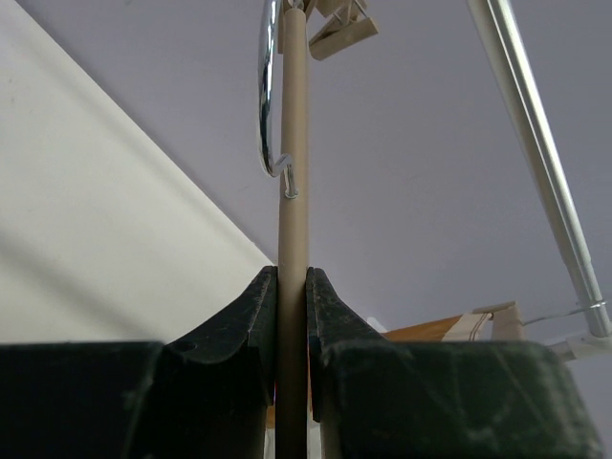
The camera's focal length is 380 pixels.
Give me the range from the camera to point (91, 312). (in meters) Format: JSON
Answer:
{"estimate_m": 0.412}
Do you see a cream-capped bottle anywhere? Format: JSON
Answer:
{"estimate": false}
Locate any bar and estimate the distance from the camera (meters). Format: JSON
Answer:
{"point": [293, 172], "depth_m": 0.138}
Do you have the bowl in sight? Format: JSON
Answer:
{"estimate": false}
